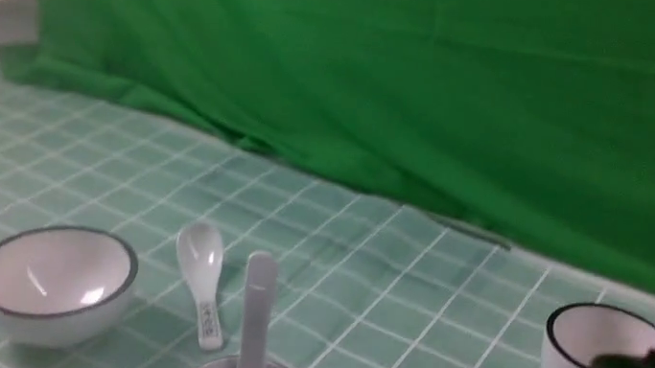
**Point <3, 195> is it farther from camera than point <67, 40>? Return a boolean.**
False

**Of the two, point <360, 14> and point <101, 105>, which one is farther back?**
Point <101, 105>.

**What distance is point <157, 283> from the camera at? Measure in millimetres.**
691 millimeters.

**Where along the depth axis is point <276, 333>, counting from the camera? Measure in millimetres.**
645 millimeters.

